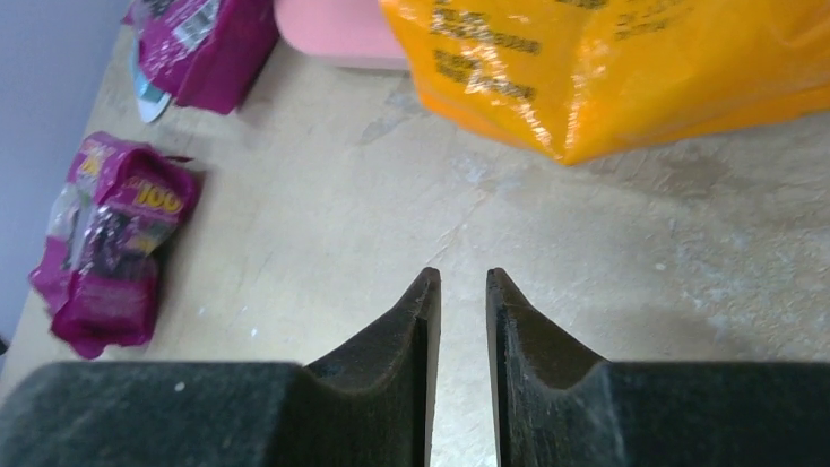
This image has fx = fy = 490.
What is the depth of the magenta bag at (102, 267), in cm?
36.4
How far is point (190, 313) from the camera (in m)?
0.362
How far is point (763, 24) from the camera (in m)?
0.091
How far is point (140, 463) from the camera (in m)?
0.031
